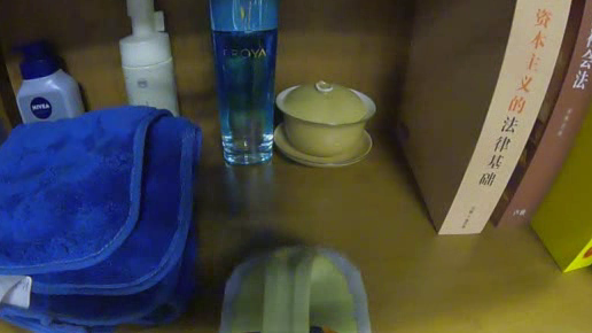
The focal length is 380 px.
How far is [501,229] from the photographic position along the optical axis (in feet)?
0.89

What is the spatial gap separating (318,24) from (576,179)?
26.0 cm

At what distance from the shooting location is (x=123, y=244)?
0.18 metres

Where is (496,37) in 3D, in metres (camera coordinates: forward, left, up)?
(0.185, -0.117, 0.088)

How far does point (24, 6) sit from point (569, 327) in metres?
0.54

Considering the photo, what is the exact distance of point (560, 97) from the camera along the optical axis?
19.8 centimetres

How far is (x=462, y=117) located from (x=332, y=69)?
15.1cm

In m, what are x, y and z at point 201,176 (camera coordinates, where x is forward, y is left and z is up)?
(0.314, 0.081, -0.009)

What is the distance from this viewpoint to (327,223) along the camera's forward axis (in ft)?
0.89

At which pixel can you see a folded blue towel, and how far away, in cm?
[72, 221], 17.6 cm

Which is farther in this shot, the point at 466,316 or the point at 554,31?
the point at 466,316

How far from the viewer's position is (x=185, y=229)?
7.72 inches

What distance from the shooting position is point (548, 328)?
18.8 centimetres

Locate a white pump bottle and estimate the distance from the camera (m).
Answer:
(146, 51), 0.271 m

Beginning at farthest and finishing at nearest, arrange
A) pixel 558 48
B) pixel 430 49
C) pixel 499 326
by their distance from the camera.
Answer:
pixel 430 49
pixel 499 326
pixel 558 48

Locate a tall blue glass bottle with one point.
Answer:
(244, 71)

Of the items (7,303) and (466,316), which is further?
(466,316)

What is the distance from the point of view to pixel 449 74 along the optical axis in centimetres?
25.5

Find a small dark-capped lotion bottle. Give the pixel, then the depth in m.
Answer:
(46, 86), 0.270 m

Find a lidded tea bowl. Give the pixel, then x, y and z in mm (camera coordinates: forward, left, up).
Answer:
[324, 118], at (285, -22, 42)

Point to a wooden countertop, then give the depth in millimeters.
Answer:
(487, 311), 205 millimeters

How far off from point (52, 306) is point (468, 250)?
276mm

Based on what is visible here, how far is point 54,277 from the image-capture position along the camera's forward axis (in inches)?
6.36
